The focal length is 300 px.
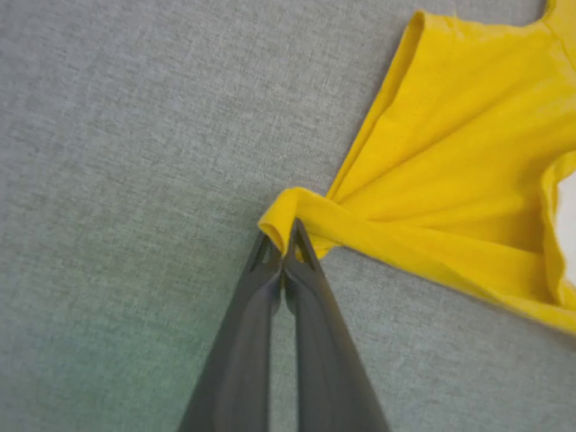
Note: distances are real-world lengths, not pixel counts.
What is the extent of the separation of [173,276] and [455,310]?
104mm

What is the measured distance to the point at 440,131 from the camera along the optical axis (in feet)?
0.381

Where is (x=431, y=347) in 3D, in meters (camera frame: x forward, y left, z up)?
(0.111, -0.053, -0.049)

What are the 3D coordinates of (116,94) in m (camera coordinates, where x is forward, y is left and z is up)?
(0.092, 0.057, 0.041)

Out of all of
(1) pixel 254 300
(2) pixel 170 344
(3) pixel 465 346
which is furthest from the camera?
(3) pixel 465 346

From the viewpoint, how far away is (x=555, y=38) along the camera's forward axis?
127 mm

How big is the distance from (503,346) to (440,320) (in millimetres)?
31

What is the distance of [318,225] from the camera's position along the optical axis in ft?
0.333

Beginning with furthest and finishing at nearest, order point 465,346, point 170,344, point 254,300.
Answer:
point 465,346
point 170,344
point 254,300

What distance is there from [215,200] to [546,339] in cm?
14.3

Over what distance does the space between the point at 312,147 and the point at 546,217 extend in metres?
0.098

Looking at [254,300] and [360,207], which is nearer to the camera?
[254,300]

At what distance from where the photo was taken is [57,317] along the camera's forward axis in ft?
0.285

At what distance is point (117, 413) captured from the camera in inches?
3.58

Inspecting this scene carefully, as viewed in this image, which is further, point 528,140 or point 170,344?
point 528,140

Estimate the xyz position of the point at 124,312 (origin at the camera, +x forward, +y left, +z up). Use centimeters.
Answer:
(9.1, 5.2, -3.1)

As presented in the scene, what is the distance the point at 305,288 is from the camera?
7.5cm

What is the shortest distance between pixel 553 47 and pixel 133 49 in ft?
0.572

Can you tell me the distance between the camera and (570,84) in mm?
126

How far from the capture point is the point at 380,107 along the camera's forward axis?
0.365ft

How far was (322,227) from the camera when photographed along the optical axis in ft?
0.334

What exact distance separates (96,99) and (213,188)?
0.159ft

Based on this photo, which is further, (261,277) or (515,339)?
(515,339)
